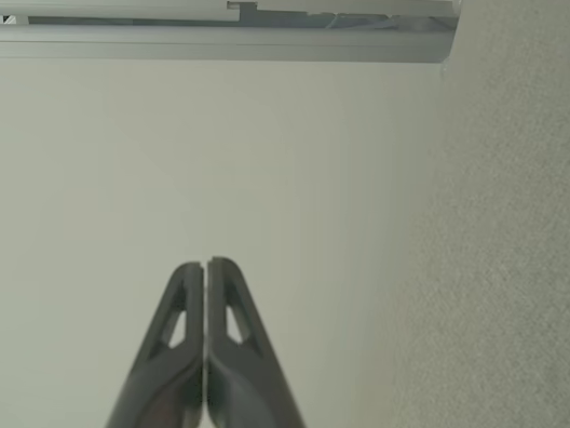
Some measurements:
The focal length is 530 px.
### Estimate the extra distance from the camera to the spot at (316,417) compared with the spot at (216,129). Answer in inches.
11.1 inches

### Estimate depth: the spot at (523,353). Answer in inches.
10.4 inches

### The spot at (562,90) or the spot at (453,376), farther from camera?
the spot at (453,376)

### Where along the depth axis is the spot at (290,174), counting from the camera? Answer in inches.
29.0 inches

### Estimate, in the real 3D scene, the distance from the spot at (562,90) to the spot at (523,353). Answer in inches.
4.7 inches

### What is the distance between the camera and the spot at (559,149)? Answer in inches.
9.7 inches

